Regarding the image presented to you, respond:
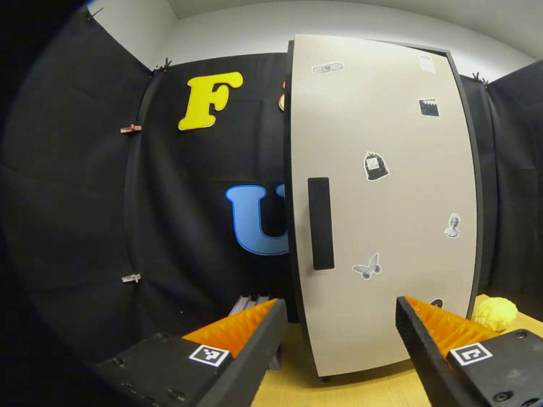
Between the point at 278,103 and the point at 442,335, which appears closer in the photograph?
the point at 442,335

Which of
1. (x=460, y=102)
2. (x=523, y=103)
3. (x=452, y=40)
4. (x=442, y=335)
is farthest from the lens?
(x=452, y=40)

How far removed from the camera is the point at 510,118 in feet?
2.18

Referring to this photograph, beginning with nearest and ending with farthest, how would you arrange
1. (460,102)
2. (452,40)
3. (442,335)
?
1. (442,335)
2. (460,102)
3. (452,40)

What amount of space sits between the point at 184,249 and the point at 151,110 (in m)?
0.73

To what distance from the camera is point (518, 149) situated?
656mm

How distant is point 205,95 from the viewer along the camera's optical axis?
90.9 cm

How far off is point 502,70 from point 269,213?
1763 mm

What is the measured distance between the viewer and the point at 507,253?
70.3cm

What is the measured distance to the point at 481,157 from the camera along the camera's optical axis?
75.3 centimetres

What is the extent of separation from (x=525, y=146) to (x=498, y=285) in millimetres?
924

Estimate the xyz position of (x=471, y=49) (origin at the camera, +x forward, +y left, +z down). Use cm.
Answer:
(72.5, -116.2, -114.7)

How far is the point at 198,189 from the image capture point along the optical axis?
912 mm

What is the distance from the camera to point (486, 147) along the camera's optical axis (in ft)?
2.44

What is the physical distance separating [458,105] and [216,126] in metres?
0.86

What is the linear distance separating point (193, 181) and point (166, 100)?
48.2cm

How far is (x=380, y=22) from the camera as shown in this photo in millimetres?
838

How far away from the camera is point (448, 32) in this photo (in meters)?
0.75

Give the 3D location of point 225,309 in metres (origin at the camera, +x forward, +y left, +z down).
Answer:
(0.916, 0.234, 0.516)

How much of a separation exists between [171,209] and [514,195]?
5.444ft

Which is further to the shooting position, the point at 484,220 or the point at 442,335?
the point at 484,220

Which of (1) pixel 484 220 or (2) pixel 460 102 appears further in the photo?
(1) pixel 484 220

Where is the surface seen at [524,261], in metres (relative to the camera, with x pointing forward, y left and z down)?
(0.642, -1.315, 0.414)
